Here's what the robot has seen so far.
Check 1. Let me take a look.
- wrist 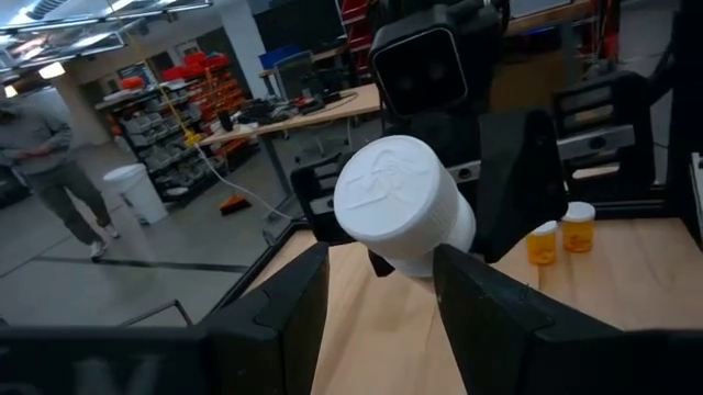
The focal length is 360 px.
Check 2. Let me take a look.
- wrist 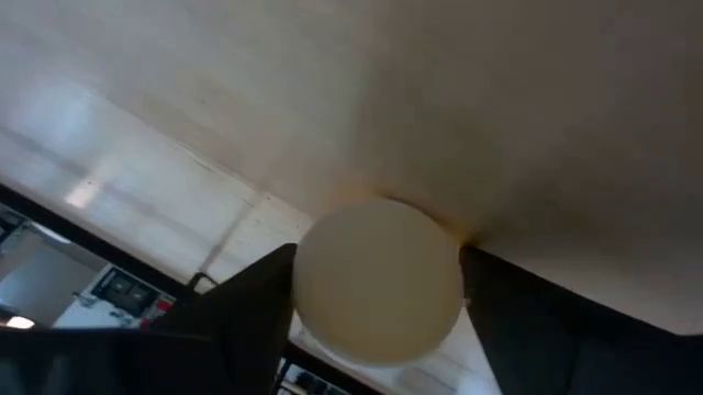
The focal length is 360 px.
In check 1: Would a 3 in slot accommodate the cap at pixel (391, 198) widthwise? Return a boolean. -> True
